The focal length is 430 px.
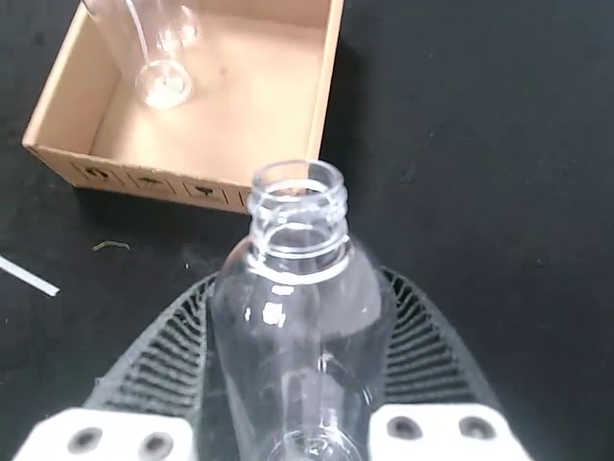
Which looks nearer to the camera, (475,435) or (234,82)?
(475,435)

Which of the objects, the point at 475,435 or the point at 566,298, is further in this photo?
the point at 566,298

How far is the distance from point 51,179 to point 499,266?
292mm

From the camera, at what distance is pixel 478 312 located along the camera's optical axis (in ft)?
0.860

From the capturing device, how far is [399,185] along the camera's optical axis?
28.9cm

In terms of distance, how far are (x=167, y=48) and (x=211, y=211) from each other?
130 mm

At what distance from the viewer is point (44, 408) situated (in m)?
0.240

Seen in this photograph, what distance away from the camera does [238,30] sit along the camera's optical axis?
1.086ft

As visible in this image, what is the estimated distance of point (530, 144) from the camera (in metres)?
0.302

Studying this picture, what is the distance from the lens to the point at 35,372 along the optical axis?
0.809ft

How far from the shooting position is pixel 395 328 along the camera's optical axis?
0.105 m

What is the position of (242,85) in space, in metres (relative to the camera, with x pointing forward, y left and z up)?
(0.315, 0.043, 0.101)

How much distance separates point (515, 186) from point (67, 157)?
10.85 inches

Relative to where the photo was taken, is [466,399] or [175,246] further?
[175,246]

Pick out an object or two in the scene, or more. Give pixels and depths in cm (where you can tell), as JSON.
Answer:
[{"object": "clear bottle", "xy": [298, 318]}, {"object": "cardboard box", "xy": [289, 107], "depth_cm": 31.0}]

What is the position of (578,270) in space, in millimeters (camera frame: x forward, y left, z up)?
(273, -172, -28)

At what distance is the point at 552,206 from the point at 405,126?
4.30 inches

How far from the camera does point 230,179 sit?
0.289 meters
